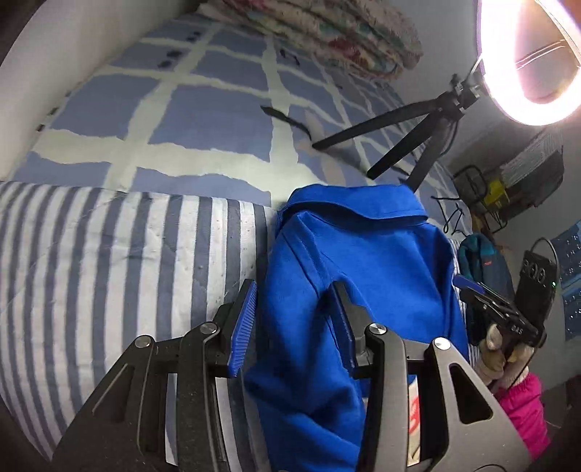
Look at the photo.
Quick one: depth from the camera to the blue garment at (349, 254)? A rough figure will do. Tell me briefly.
Estimated at 15 cm.

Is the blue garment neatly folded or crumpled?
The blue garment is crumpled.

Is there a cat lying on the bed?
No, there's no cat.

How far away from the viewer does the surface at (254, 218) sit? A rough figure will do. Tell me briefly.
It's 16 cm away.

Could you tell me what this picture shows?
A black gripper reaches over a crumpled blue garment on a bed with blue-and-white checked and striped fabric, with a glowing ring light and other equipment off to the right.

